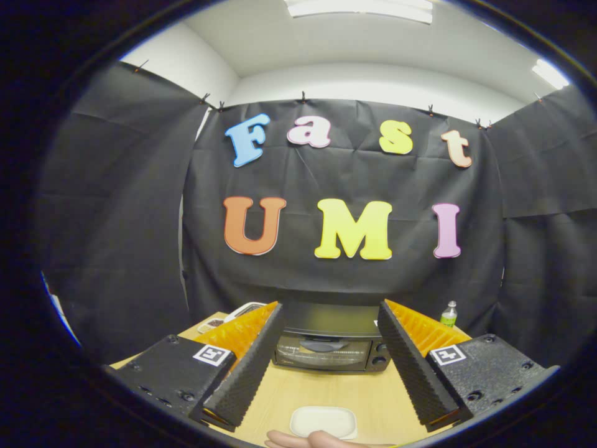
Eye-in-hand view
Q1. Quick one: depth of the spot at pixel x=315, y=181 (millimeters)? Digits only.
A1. 952

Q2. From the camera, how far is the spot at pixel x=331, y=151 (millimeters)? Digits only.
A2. 958

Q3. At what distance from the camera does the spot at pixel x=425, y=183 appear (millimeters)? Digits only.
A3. 850

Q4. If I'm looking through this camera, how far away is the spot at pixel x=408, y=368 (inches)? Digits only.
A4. 2.5

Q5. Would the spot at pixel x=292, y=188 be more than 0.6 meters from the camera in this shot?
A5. yes

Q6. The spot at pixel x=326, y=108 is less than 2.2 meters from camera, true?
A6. yes

